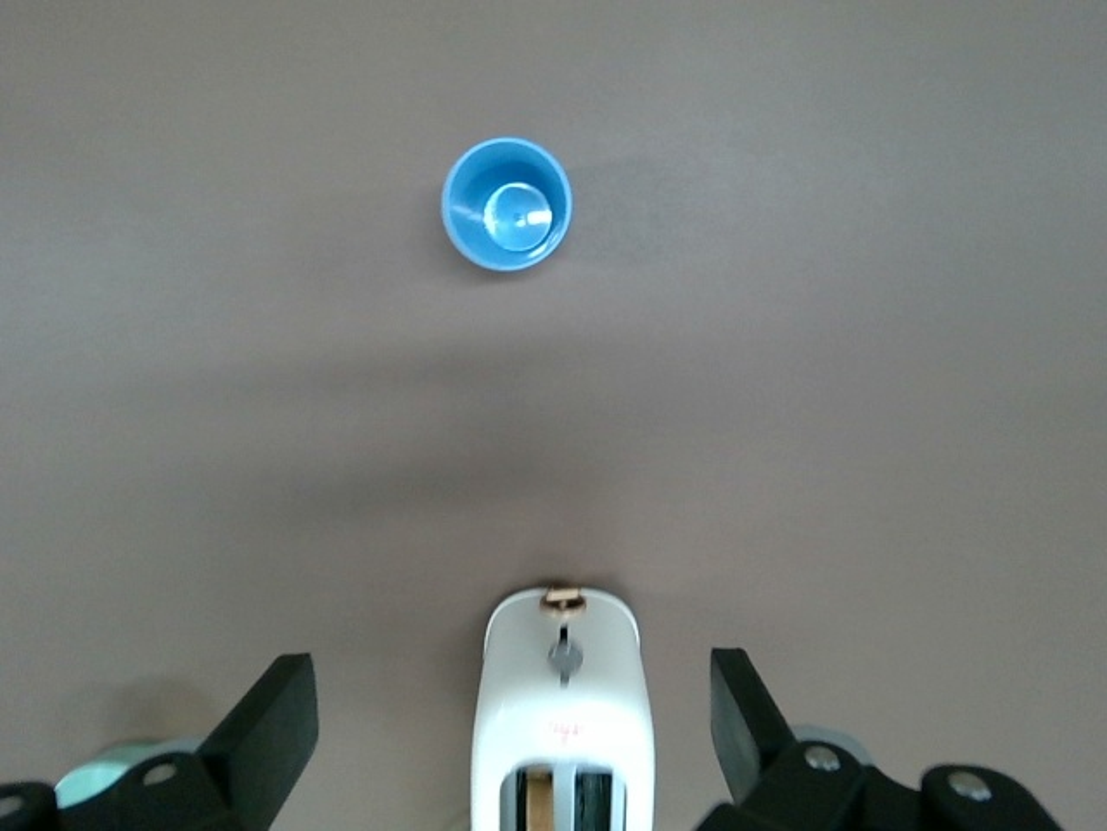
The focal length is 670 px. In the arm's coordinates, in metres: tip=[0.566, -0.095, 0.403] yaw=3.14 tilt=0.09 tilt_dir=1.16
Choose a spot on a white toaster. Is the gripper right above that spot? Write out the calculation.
White toaster: at (563, 710)
Spot straight below the gripper: (558, 392)
Offset right in the picture ≈ 0.005 m
Offset up in the picture ≈ -0.195 m
Picture right, in the arm's axes = (cos(yaw), sin(yaw)) = (cos(3.14), sin(3.14)) = (-1.000, 0.002)
Picture up, in the arm's axes = (-sin(yaw), cos(yaw)) = (-0.002, -1.000)
Move = offset right × picture right + offset up × picture up = 0.005 × (-1.000, 0.002) + (-0.195) × (-0.002, -1.000) = (-0.005, 0.195) m
Goal = tip + move = (0.566, -0.095) + (-0.005, 0.195) = (0.561, 0.100) m
Distance to move = √((-0.005)² + 0.195²) = 0.195 m
Lined up (within 0.02 m)? 0.195 ≥ 0.02, so no
